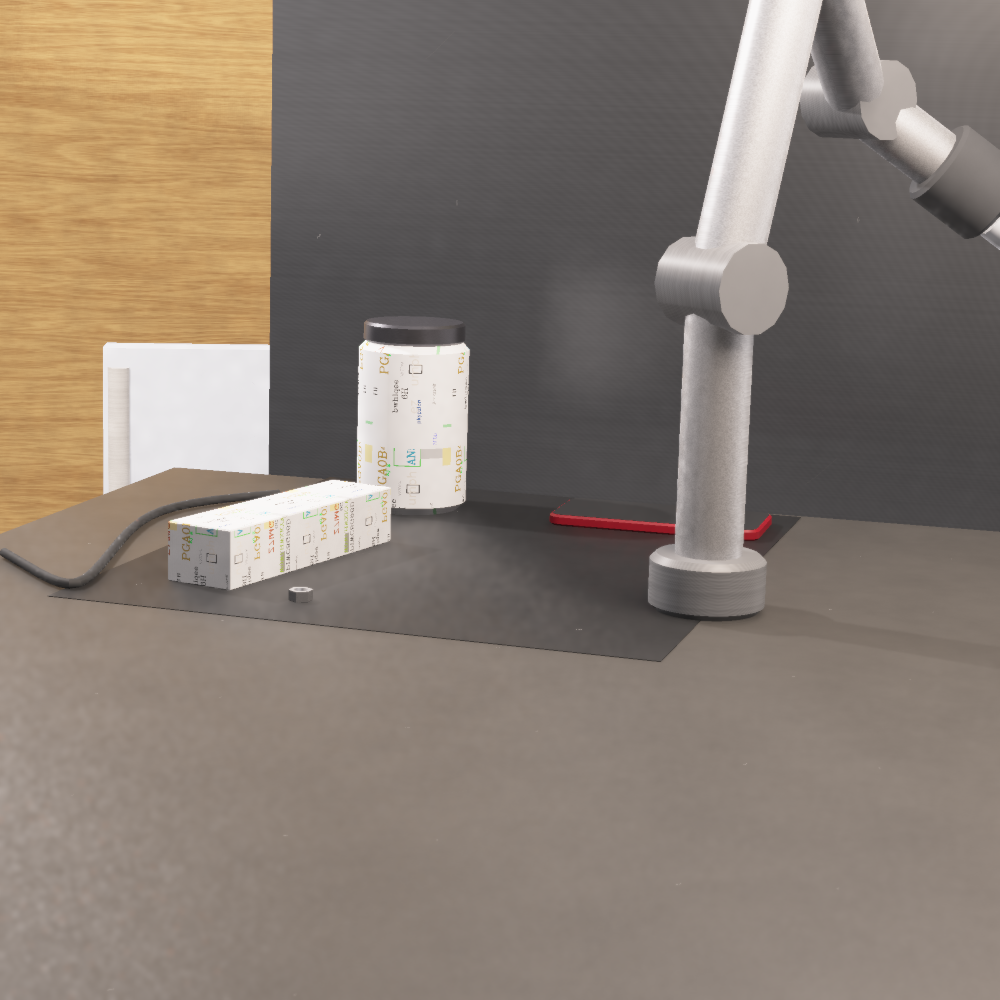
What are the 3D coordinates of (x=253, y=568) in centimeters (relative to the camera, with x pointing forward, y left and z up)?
(136.0, 15.5, -4.3)

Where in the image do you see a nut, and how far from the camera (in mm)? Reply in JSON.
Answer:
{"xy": [300, 594], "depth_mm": 1315}

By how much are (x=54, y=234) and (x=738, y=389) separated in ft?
11.230

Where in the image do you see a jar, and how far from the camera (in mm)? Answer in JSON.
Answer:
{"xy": [414, 412], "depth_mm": 1577}

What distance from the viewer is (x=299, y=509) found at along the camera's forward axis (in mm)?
1406

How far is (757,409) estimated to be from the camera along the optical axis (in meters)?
1.879

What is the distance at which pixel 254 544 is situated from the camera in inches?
53.45

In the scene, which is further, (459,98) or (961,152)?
(459,98)

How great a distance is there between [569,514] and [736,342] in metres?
0.324

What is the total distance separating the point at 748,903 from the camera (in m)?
0.846

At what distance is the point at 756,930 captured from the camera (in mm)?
819

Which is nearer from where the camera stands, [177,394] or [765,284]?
[765,284]

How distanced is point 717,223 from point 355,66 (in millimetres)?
731

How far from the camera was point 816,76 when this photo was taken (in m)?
1.496

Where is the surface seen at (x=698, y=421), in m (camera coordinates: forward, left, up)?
(1.292, -0.119, 0.047)

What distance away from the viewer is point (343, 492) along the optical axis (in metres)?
1.469

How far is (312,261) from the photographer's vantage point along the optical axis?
1965 millimetres

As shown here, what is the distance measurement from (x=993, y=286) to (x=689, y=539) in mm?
618

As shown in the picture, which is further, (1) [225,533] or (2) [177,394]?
(2) [177,394]
